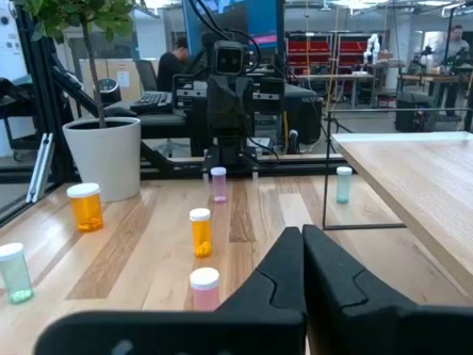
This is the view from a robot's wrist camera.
<question>Of the right or left border of the picture, which does the small orange bottle located at [83, 192] sit away from?</question>
<answer>Right.</answer>
<question>A crop window is centered on the white cap located at [204, 277]. To re-center it on the small orange bottle located at [83, 192], which way should it slide, left or right?</question>
<answer>Left.</answer>
<question>In a depth map coloured red for near and blue for far, would the small orange bottle located at [83, 192] be bluer than the white cap located at [204, 277]?</question>
<answer>Yes.</answer>
